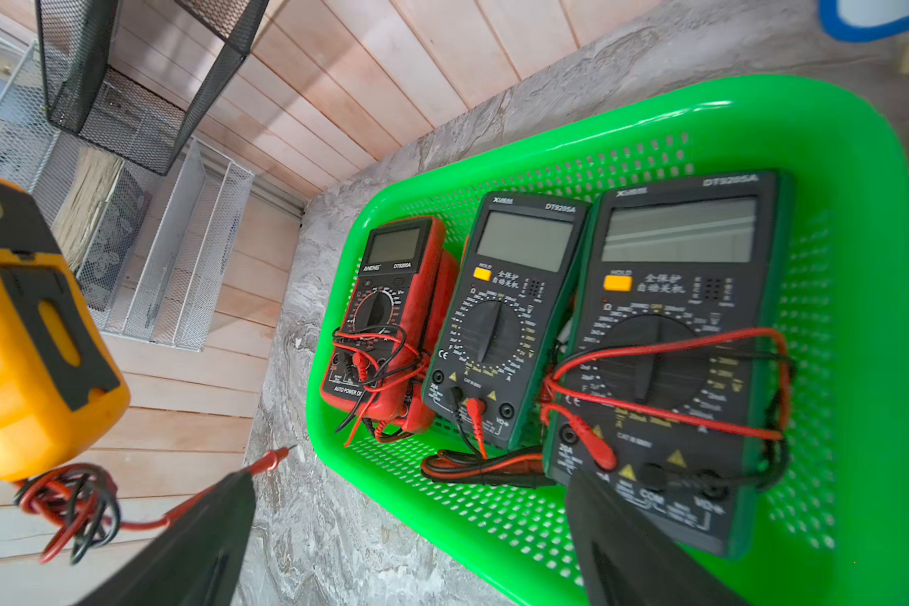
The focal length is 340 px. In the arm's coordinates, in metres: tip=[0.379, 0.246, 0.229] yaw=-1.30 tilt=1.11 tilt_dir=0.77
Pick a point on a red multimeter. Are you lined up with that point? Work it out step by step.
Red multimeter: pixel (394, 293)
Going straight down, the gripper lands at: (629, 483)
Gap right in the picture ≈ -0.136 m
Gap up in the picture ≈ 0.145 m
Picture right, in the arm's axes = (cos(yaw), sin(yaw)) = (cos(-1.30), sin(-1.30)) = (0.267, -0.964)
Picture up, in the arm's axes = (-sin(yaw), cos(yaw)) = (0.964, 0.267)
Move = gap right × picture right + gap up × picture up = -0.136 × (0.267, -0.964) + 0.145 × (0.964, 0.267) = (0.103, 0.170) m
Target = tip + move = (0.379, 0.246) + (0.103, 0.170) = (0.482, 0.416) m
Distance to move = √(0.103² + 0.170²) = 0.199 m
Lined up (within 0.02 m)? 0.199 ≥ 0.02, so no
